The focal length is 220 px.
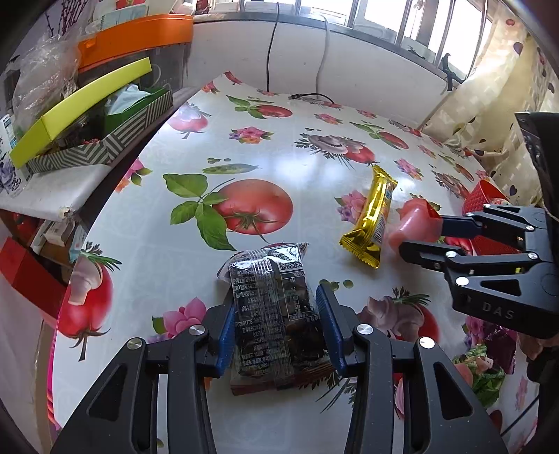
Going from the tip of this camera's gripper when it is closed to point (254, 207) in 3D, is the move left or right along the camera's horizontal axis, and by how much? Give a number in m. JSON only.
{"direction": "left", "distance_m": 0.020}

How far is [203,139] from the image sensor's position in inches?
9.39

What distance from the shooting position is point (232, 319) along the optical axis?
9.0 cm

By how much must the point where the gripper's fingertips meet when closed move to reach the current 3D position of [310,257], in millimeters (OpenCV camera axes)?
(24, -18, 25)

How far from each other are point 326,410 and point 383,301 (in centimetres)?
8.7

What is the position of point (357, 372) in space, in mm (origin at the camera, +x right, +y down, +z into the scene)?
(29, 51, 63)

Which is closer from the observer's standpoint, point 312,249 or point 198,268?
point 198,268

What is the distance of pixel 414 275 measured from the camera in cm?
15.7

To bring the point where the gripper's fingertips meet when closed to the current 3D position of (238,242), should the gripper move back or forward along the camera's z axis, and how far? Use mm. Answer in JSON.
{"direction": "forward", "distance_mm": 25}

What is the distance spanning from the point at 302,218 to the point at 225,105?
0.893 ft

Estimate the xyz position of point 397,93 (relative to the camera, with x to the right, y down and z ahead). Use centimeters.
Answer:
(33.8, -40.0, 43.9)

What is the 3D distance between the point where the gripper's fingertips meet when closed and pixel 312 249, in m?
0.046

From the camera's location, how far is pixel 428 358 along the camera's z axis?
5.3 cm

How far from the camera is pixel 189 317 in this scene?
0.116 meters

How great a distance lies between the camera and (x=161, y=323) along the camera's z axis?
11.0 centimetres

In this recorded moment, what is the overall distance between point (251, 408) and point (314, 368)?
0.042 m

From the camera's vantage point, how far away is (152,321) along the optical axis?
0.110 meters

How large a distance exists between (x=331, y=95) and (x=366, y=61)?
0.475 feet

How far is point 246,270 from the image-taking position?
105 millimetres

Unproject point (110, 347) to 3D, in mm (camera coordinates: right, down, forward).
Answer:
(-106, 72, 91)

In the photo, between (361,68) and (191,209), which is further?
(361,68)

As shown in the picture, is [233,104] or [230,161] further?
[233,104]

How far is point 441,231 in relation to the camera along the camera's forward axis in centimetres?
14.9

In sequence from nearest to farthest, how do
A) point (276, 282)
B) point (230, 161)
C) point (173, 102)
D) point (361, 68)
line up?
point (276, 282) → point (230, 161) → point (173, 102) → point (361, 68)

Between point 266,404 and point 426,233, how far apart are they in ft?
0.559

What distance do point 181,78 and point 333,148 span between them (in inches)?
18.58

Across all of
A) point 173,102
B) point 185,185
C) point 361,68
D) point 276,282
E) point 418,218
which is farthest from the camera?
point 361,68
